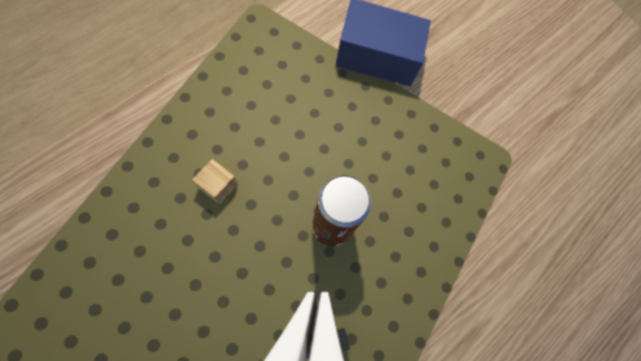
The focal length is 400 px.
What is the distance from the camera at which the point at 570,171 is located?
1.856ft

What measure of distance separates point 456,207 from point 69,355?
492 millimetres

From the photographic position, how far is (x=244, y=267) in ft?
1.619

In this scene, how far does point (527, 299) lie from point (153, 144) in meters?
0.529

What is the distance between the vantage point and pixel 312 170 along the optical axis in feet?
1.764

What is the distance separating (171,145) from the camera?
1.755 ft

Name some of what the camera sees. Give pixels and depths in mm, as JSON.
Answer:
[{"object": "can", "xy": [340, 210], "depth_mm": 385}, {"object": "cube", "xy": [215, 181], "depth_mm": 488}, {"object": "box", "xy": [383, 42], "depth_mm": 535}]

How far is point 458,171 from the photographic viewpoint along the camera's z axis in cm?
55.2

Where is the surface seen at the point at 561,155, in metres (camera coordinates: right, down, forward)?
(0.361, -0.037, 0.572)

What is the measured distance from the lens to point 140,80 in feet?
4.138

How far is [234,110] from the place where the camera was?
55.6 cm

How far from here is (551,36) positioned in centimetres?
63.8

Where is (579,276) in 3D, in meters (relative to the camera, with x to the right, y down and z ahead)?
(0.357, 0.132, 0.518)
